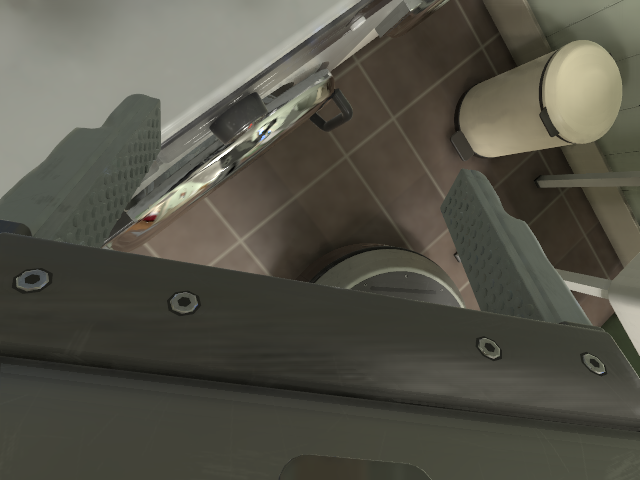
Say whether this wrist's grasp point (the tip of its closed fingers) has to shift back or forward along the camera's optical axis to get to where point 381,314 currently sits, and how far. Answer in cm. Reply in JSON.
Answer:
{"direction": "back", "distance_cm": 8.2}

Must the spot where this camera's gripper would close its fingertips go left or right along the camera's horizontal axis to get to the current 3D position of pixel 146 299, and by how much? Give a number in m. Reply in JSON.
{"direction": "left", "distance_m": 0.023}

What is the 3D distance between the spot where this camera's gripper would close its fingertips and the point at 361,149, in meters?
1.094

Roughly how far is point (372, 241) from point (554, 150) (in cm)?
77.3

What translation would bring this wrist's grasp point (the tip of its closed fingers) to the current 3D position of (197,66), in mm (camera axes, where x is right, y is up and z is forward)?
(-80, 85, 116)

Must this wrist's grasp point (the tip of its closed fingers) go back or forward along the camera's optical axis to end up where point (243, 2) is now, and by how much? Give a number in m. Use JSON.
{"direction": "forward", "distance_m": 0.121}

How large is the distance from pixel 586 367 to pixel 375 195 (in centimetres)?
118.3

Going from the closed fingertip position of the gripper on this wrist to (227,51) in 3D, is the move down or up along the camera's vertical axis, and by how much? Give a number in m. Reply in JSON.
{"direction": "up", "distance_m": 0.098}

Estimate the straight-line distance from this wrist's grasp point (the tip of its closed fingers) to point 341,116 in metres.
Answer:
0.555

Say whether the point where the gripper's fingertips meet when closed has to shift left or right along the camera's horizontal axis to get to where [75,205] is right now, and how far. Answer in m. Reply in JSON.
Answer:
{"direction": "left", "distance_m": 0.052}

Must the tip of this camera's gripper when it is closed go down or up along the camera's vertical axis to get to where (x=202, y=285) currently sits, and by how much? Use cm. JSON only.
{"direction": "down", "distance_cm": 3.8}

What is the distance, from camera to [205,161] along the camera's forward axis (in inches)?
17.69

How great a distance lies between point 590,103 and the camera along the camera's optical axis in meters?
0.958

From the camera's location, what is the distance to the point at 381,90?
1212mm

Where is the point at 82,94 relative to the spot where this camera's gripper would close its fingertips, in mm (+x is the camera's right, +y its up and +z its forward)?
(-146, 60, 98)

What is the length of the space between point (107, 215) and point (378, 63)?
1.238 m

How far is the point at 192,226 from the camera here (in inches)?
42.63

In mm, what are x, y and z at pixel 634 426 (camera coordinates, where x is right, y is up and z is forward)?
(50, -30, 64)

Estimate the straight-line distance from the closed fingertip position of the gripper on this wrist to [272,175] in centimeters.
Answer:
100.7

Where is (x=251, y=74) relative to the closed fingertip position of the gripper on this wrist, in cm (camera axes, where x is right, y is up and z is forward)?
(-4.6, 8.6, 13.1)
